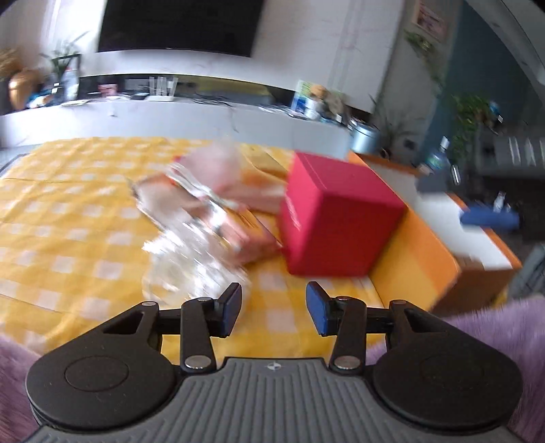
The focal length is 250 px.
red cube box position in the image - [341, 211]
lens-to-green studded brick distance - not in this picture
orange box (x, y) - [419, 259]
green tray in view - no
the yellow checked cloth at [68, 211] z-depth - 28.5 cm
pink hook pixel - not in frame
